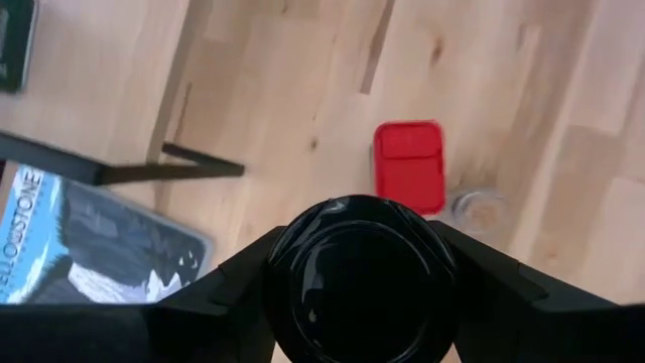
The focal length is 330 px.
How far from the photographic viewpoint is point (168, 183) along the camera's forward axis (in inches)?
12.98

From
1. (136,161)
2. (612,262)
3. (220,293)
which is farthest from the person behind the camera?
(612,262)

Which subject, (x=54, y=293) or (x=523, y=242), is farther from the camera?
(x=54, y=293)

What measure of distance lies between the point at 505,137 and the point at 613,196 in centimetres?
10.7

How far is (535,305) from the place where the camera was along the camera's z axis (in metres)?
0.058

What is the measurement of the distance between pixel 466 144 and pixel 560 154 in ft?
0.276

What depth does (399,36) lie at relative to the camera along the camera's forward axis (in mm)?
308

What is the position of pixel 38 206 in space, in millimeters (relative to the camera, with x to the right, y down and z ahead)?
(-296, 22, 334)

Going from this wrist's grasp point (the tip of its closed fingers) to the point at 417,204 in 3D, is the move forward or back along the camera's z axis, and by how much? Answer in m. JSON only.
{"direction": "forward", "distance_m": 0.115}

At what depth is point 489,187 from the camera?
0.299 metres

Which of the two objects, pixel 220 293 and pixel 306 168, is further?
pixel 306 168

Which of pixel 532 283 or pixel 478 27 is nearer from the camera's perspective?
pixel 532 283

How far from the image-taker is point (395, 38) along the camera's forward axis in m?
0.308

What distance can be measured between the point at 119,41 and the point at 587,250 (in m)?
0.391

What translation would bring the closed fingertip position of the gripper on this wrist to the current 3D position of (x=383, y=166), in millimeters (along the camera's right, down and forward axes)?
(31, -32, 118)

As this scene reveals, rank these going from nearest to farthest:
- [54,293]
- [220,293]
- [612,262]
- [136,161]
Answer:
[220,293] → [136,161] → [612,262] → [54,293]

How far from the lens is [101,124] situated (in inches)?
7.07

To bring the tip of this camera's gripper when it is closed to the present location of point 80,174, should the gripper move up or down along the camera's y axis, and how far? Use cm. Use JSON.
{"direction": "up", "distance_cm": 2.3}

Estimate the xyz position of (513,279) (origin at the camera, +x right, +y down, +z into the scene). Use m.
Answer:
(0.040, 0.020, 0.068)

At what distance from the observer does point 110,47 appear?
17.9 cm

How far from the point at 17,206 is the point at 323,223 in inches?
16.23

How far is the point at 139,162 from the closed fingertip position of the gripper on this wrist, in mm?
134

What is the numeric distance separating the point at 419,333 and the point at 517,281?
23 millimetres

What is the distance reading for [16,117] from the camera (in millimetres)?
185

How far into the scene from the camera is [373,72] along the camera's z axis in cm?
31.0

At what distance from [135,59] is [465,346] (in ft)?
0.659

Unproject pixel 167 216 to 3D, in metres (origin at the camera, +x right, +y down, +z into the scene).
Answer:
(-0.159, 0.032, 0.330)
